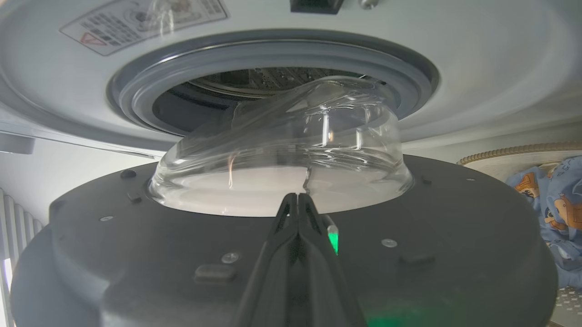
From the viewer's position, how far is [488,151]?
35.9cm

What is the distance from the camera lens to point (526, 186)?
1.201ft

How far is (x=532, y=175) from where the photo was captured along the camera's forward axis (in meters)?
0.358

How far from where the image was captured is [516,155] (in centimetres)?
32.5

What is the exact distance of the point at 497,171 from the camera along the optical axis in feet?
1.318
